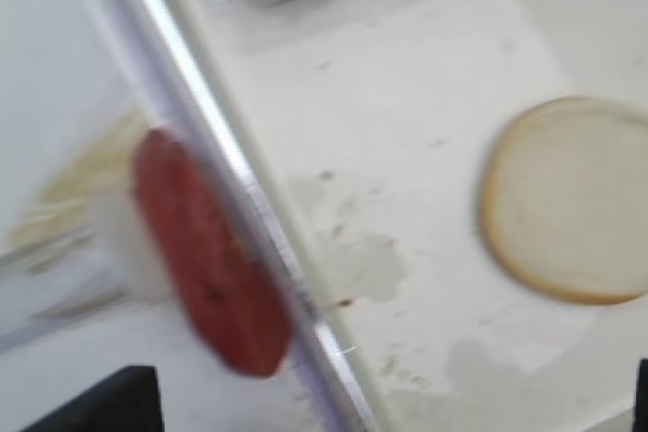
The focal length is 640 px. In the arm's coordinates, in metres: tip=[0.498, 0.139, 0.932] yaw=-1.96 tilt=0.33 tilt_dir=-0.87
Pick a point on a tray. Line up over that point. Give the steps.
Tray: at (369, 92)
Where the gripper would land: (337, 296)
Gap right in the picture ≈ 0.014 m
Gap up in the picture ≈ 0.085 m
Picture right, in the arm's axes = (cos(yaw), sin(yaw)) = (cos(-1.96), sin(-1.96)) = (-0.379, -0.925)
Picture up, in the arm's axes = (-sin(yaw), cos(yaw)) = (0.925, -0.379)
Move = gap right * picture right + gap up * picture up = 0.014 * (-0.379, -0.925) + 0.085 * (0.925, -0.379) = (0.073, -0.045) m
New position = tip + move = (0.498, 0.139) + (0.073, -0.045) = (0.571, 0.094) m
Length of the move = sqrt(0.073^2 + (-0.045)^2) = 0.086 m
Lined up to begin with (within 0.02 m)? 0.086 >= 0.02, so no
